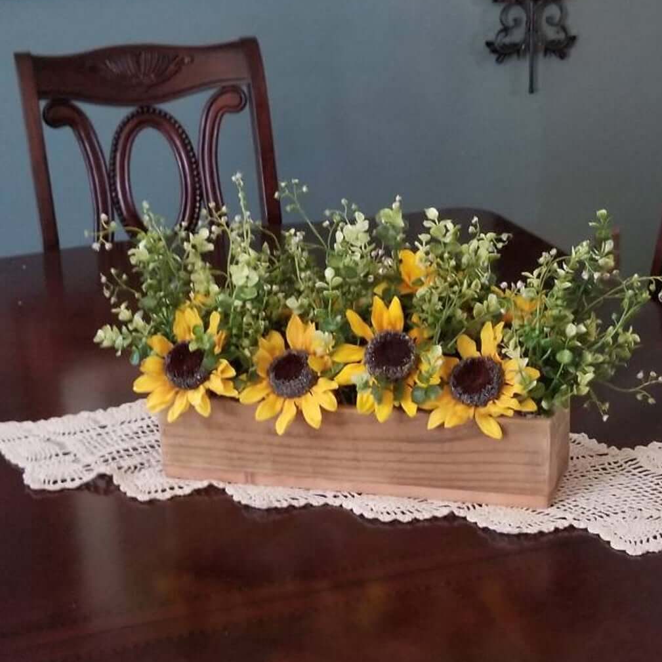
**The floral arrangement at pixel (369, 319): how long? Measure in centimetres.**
53.9 centimetres

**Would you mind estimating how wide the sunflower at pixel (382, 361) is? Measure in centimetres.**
12.1 centimetres

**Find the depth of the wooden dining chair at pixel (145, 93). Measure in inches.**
124.2 inches

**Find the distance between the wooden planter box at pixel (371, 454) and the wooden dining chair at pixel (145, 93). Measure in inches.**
55.9 inches

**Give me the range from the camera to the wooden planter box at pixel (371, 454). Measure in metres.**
1.909 metres

